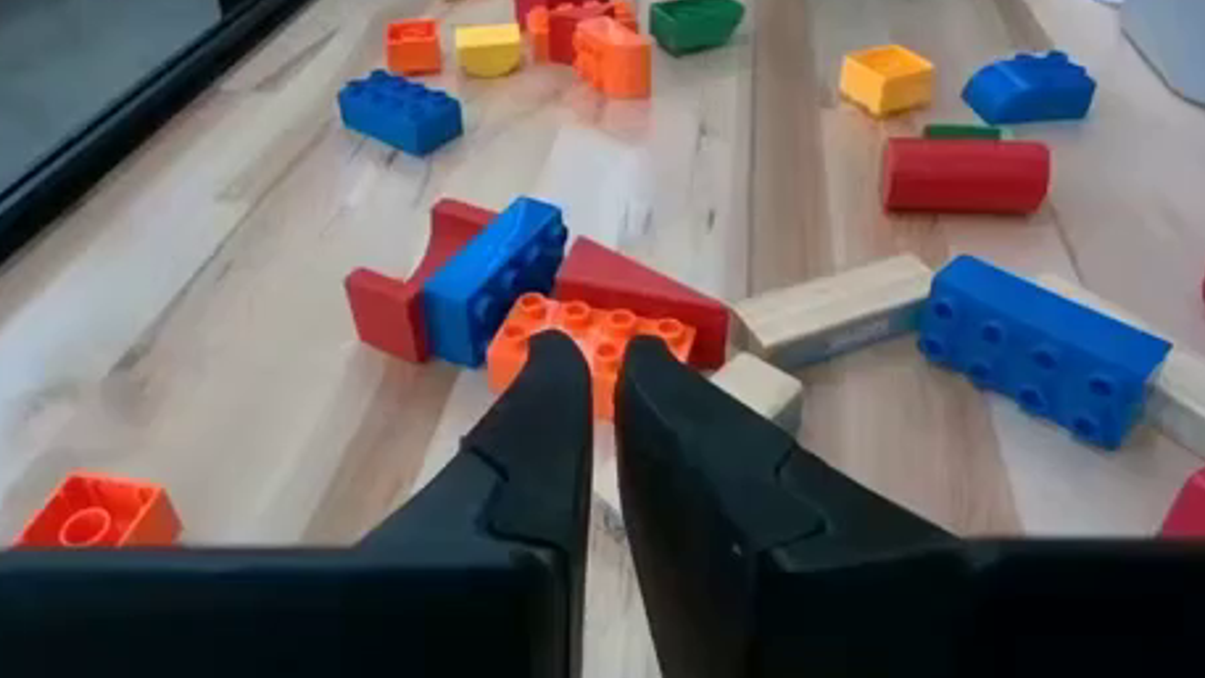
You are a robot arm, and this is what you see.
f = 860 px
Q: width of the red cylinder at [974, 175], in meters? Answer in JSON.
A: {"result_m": 0.030}
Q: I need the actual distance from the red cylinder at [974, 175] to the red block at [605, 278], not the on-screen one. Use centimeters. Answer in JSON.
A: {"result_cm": 16.7}
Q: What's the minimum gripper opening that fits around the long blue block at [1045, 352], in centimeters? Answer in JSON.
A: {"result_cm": 3.6}
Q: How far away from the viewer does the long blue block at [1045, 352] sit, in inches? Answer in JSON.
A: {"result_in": 10.2}
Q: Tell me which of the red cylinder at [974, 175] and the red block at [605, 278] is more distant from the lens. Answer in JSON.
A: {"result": "red cylinder"}
